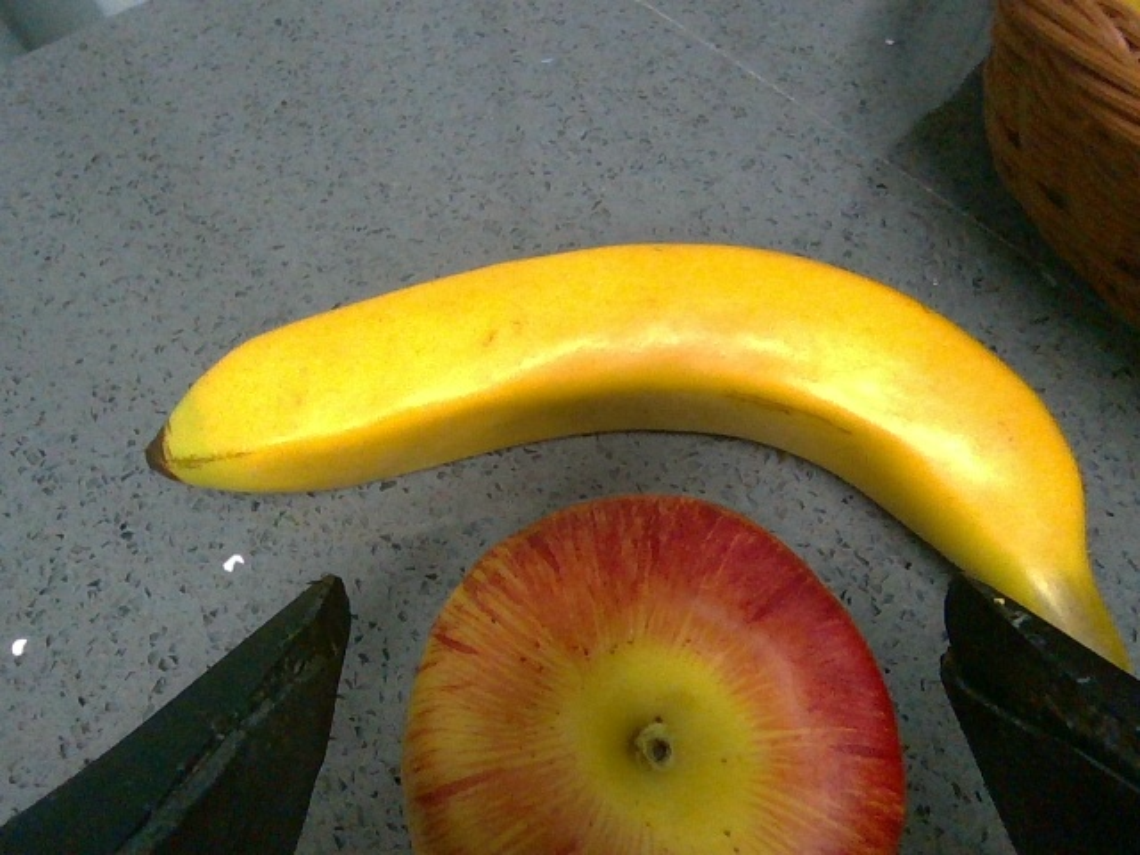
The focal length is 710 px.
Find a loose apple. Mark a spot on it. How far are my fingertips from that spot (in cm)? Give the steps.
Where the fingertips would meet: pixel (632, 588), depth ≈ 10.2 cm
Loose apple: pixel (713, 608), depth ≈ 8.4 cm
Ahead = object depth − fingertip depth = 8.4 − 10.2 = -1.8 cm
Right of the fingertips ≈ 0.8 cm
Down from the fingertips ≈ -0.1 cm
Distance = √(ahead² + right² + down²) = √((-1.8)² + 0.8² + (-0.1)²) = 2.0 cm
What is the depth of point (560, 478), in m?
0.164
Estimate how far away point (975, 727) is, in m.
0.090
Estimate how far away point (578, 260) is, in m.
0.145
